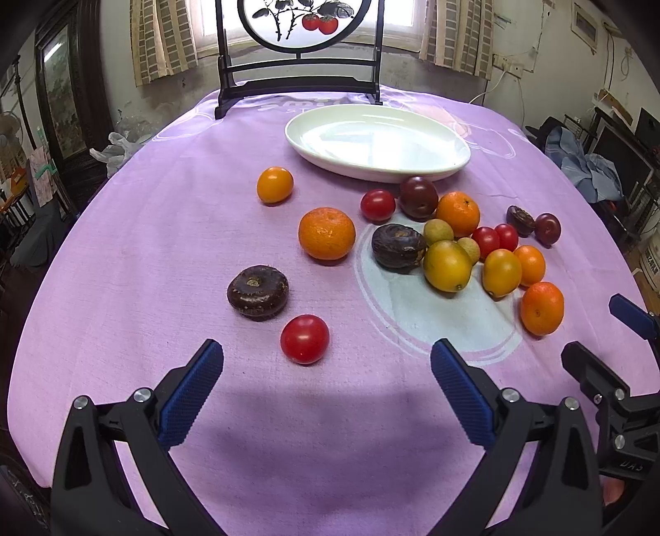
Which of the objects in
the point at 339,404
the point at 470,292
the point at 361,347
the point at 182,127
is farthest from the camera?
the point at 182,127

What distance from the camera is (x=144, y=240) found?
0.709 ft

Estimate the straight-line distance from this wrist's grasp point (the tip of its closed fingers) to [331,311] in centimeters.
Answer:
4.6

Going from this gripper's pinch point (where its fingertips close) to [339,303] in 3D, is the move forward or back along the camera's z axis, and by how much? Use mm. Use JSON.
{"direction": "forward", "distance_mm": 49}

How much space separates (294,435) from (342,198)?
217 mm

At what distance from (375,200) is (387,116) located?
0.264 metres

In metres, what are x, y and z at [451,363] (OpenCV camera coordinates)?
(0.050, 0.037, 0.088)

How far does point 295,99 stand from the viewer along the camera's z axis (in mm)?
467

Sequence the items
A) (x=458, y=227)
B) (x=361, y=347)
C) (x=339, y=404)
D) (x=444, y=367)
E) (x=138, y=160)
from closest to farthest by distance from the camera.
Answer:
(x=444, y=367) → (x=339, y=404) → (x=361, y=347) → (x=458, y=227) → (x=138, y=160)

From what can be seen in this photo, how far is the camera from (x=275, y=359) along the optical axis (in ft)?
0.505

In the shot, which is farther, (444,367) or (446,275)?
(446,275)

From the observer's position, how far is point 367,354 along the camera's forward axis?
156 millimetres

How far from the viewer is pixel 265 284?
16.6 cm

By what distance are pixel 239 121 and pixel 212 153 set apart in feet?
0.405

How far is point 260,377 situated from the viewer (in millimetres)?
146

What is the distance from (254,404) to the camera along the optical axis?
0.444 ft

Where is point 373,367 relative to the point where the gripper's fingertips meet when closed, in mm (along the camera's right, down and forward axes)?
(30, 26, 20)

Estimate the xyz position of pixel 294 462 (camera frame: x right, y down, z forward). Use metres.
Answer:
(-0.018, 0.109, 0.114)

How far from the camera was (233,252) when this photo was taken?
20.7 cm

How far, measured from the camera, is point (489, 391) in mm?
66

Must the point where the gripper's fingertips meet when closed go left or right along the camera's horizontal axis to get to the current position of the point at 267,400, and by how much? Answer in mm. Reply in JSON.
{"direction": "left", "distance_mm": 36}

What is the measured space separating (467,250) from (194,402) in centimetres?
21.0

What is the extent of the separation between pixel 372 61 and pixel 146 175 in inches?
19.24

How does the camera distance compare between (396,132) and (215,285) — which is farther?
(396,132)

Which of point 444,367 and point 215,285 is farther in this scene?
point 215,285

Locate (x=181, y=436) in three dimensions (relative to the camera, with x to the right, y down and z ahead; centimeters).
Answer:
(-4.8, 5.5, 6.1)

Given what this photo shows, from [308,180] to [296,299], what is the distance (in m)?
0.152
